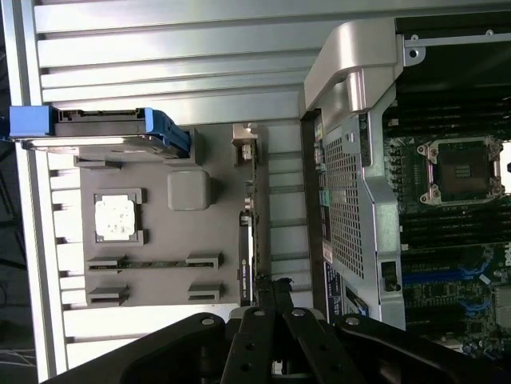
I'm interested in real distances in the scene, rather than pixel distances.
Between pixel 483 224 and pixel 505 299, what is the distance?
9.0 cm

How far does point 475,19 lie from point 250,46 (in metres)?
0.23

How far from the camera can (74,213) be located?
0.37 meters

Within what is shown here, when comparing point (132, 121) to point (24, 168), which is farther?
point (24, 168)

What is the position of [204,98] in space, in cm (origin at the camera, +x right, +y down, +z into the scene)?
(-5.8, -11.4, 36.7)

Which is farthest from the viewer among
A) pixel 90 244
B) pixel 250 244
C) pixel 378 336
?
pixel 90 244

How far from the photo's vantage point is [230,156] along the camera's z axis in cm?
36.5

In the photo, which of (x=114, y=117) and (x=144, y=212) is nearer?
(x=114, y=117)

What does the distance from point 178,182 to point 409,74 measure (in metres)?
0.23

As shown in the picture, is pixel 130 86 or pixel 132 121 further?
pixel 130 86

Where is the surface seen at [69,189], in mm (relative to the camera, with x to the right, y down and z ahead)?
(-218, -7, 368)

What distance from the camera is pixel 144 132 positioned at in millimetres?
214

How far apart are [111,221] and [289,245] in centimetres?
20.4

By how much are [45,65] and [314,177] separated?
1.113 ft

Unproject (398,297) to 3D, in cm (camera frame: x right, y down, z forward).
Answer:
(9.5, 6.7, 20.6)

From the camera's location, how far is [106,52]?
1.198 feet

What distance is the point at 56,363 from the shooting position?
0.38 meters

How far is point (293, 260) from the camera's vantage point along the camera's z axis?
37.3cm

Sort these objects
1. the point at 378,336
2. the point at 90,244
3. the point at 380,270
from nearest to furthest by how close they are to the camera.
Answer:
the point at 378,336 → the point at 380,270 → the point at 90,244

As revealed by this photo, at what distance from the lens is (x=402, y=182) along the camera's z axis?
352 mm

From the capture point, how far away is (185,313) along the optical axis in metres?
0.37

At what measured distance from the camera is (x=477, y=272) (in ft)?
1.16

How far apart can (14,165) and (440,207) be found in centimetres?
144.3
